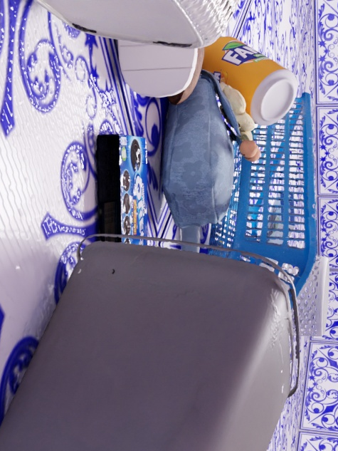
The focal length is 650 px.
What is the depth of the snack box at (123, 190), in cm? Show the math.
Opposite edges: (123, 135), (127, 235)
Physical size ≈ 9.8 cm
Size in the image = √((127 - 123)² + (235 - 135)²) = 100 px
Depth = focal length × physical size / size in the image = 650 × 9.8 / 100 = 63.7 cm
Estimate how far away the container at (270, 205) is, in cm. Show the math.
Opposite edges: (307, 92), (250, 252)
Physical size ≈ 23.7 cm
Size in the image = √((307 - 250)² + (252 - 92)²) = 170 px
Depth = focal length × physical size / size in the image = 650 × 23.7 / 170 = 90.6 cm
